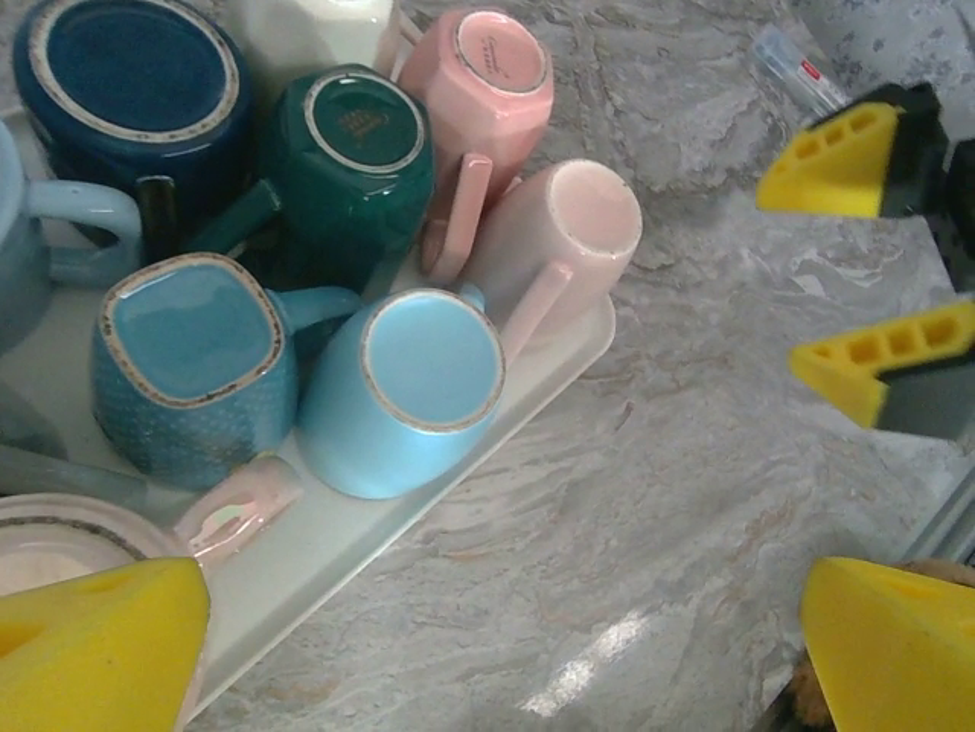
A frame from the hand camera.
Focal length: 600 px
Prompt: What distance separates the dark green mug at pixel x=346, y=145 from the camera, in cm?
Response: 22.6

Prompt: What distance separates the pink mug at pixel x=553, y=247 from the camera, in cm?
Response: 27.3

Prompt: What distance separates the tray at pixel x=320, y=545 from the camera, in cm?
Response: 28.4

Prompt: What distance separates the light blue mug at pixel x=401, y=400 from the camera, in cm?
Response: 21.3

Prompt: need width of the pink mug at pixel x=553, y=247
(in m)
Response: 0.090

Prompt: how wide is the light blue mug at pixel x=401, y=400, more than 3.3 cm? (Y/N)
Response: Y.

